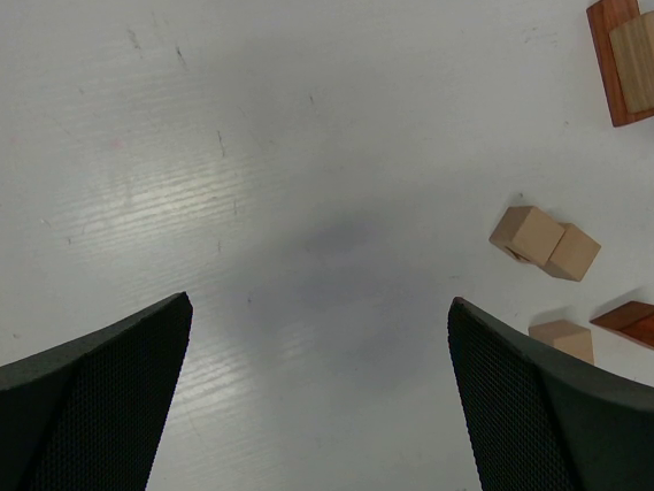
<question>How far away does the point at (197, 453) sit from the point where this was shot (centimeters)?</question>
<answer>about 29.4cm</answer>
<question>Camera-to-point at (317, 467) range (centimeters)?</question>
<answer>about 30.9cm</answer>
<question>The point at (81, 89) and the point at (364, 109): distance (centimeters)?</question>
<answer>about 17.6cm</answer>
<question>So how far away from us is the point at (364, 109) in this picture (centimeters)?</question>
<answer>about 30.0cm</answer>
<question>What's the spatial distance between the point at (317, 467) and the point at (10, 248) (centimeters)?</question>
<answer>about 24.1cm</answer>
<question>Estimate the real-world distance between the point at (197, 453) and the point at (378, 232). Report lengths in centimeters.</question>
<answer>about 19.0cm</answer>
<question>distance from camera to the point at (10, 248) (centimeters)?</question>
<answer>about 26.9cm</answer>
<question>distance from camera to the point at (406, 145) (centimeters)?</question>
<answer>about 30.7cm</answer>
